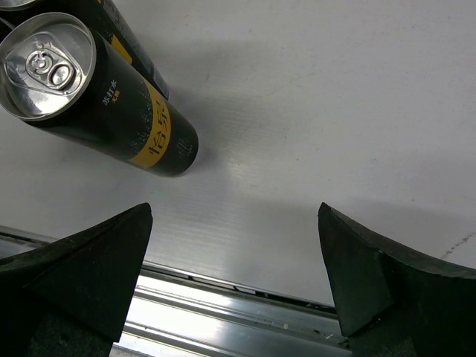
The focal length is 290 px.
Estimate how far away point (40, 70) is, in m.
0.134
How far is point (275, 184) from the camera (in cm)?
25.1
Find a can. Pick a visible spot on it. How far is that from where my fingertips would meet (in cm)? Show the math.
Where the fingertips would meet: pixel (233, 213), depth ≈ 14.9 cm
Can: pixel (67, 82), depth ≈ 13.1 cm
Ahead = object depth − fingertip depth = 13.1 − 14.9 = -1.8 cm
Right of the fingertips ≈ -7.5 cm
Down from the fingertips ≈ -6.1 cm
Straight-line distance = √(ahead² + right² + down²) = √((-1.8)² + (-7.5)² + (-6.1)²) = 9.8 cm
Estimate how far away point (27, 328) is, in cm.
6.7
